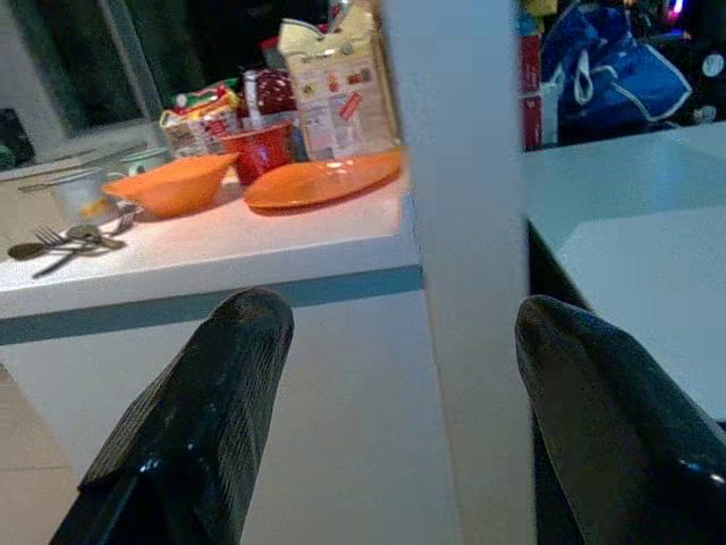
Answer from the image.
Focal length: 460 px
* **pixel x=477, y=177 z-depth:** 14.9 inches
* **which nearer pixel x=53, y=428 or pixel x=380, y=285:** pixel x=380, y=285
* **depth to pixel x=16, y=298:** 19.6 inches
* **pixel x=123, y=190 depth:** 26.4 inches
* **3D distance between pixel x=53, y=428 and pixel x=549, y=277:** 25.8 inches
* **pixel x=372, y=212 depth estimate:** 19.0 inches
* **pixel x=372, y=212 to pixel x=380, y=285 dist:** 3.2 inches
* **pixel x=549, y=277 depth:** 19.1 inches
